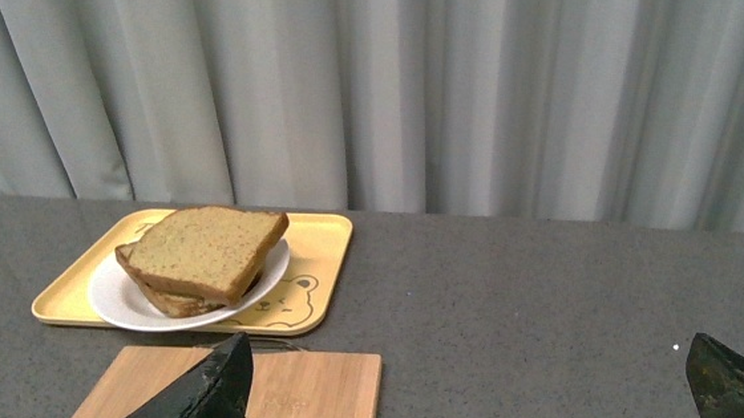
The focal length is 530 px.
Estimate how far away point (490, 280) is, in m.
0.597
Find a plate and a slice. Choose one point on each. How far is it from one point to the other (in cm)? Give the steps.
Plate: at (117, 300), depth ≈ 52.0 cm
Slice: at (206, 251), depth ≈ 51.6 cm
Difference across the image ≈ 10.3 cm
Depth difference = 52.0 - 51.6 = 0.4 cm
Straight-line distance = √(difference across the image² + depth difference²) = √(10.3² + 0.4²) = 10.3 cm
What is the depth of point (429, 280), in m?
0.598
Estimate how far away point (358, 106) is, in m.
0.677
